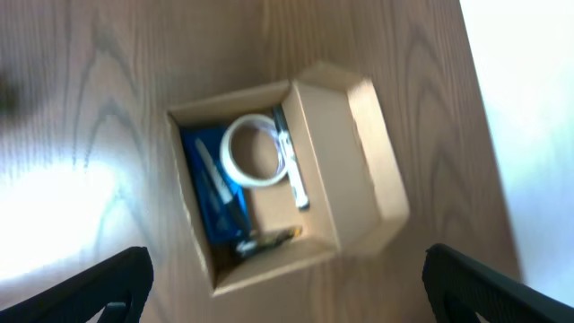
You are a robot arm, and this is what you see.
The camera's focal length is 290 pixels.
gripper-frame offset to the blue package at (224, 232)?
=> left by 7.5 cm / down by 16.0 cm / forward by 21.7 cm
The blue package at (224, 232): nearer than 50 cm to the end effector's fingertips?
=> yes
